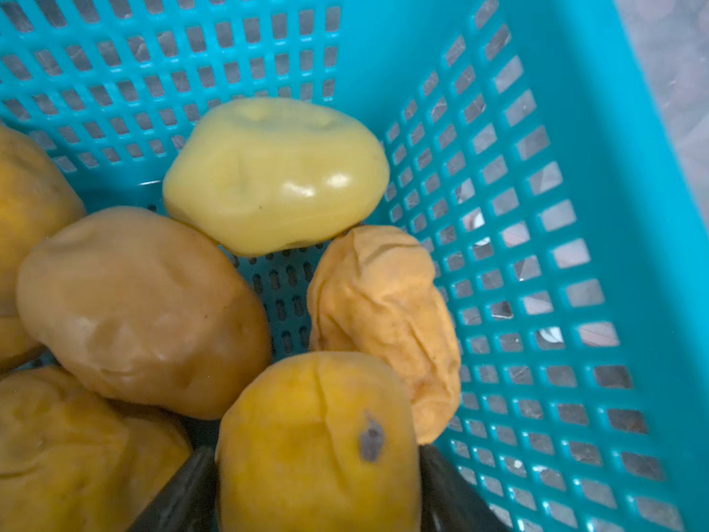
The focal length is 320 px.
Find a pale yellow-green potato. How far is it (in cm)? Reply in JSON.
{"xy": [277, 172], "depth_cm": 11.5}
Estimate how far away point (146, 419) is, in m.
0.115
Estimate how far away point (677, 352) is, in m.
0.072
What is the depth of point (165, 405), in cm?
10.9
